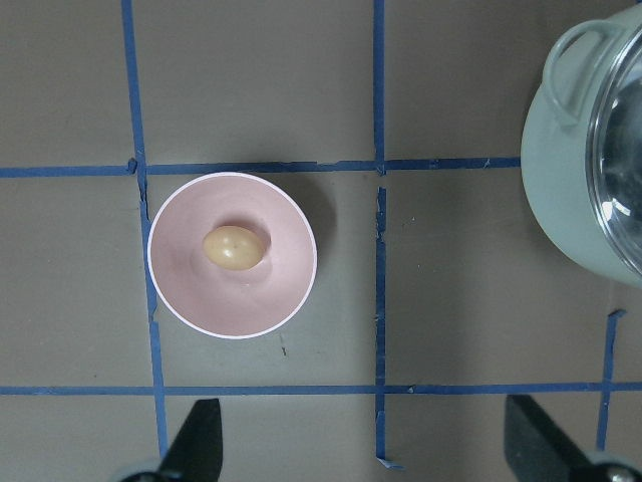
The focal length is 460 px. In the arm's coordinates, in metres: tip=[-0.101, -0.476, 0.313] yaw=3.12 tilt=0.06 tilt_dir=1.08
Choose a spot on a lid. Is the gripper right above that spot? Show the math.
Lid: at (612, 203)
Going straight down, the gripper lands at: (344, 248)
Offset right in the picture ≈ 0.190 m
Offset up in the picture ≈ 0.055 m
Picture right, in the arm's axes = (cos(yaw), sin(yaw)) = (cos(3.12), sin(3.12)) = (-1.000, 0.022)
Picture up, in the arm's axes = (-sin(yaw), cos(yaw)) = (-0.022, -1.000)
Move = offset right · picture right + offset up · picture up = 0.190 · (-1.000, 0.022) + 0.055 · (-0.022, -1.000) = (-0.191, -0.051) m
New position = tip + move = (-0.101, -0.476) + (-0.191, -0.051) = (-0.292, -0.527) m
Length of the move = √((-0.191)² + (-0.051)²) = 0.198 m
Lined up (within 0.02 m)? 0.198 ≥ 0.02, so no
